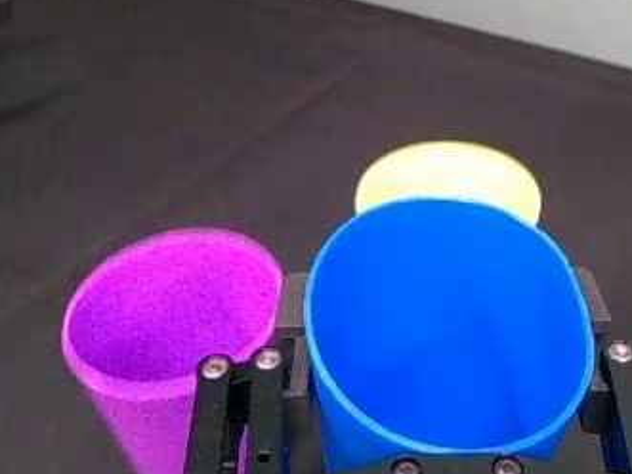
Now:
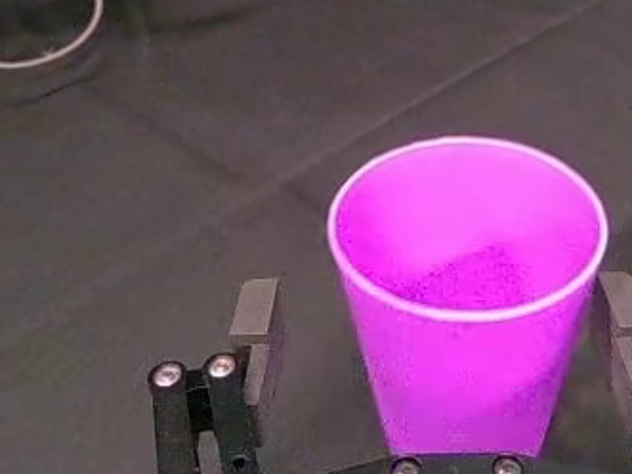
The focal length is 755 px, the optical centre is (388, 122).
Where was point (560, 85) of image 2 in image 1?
[324, 145]
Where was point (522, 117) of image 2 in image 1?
[288, 180]
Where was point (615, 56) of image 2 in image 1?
[374, 111]
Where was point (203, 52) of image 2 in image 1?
out of view
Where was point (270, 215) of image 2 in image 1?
[56, 304]
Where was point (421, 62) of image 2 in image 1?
[202, 137]
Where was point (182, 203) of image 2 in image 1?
out of view
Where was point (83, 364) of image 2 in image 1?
out of view
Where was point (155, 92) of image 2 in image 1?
out of view
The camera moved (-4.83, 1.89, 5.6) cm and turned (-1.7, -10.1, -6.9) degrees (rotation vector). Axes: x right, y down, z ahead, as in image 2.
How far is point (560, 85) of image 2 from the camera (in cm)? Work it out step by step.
Same point in image 1: (324, 145)
Lens distortion: small
Without the rotation = (324, 145) rotated by (1.7, 10.1, 6.9) degrees = (456, 123)
Parallax in x = 456 − 560 = -104 px
Pixels from centre = 456 − 388 = 68 px
Depth = (focal length × move right − pixels from centre × move ahead) / parallax = (755 × (-4.83) − 68 × 5.6) / (-104) = (-3646.65 − 380.8) / (-104) = -4027.45 / (-104) = 38.7 cm
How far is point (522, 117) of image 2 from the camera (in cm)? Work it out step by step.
Same point in image 1: (288, 180)
Lens distortion: small
Without the rotation = (288, 180) rotated by (1.7, 10.1, 6.9) degrees = (417, 153)
Parallax in x = 417 − 522 = -105 px
Pixels from centre = 417 − 388 = 29 px
Depth = (focal length × move right − pixels from centre × move ahead) / parallax = (755 × (-4.83) − 29 × 5.6) / (-105) = (-3646.65 − 162.4) / (-105) = -3809.05 / (-105) = 36.3 cm
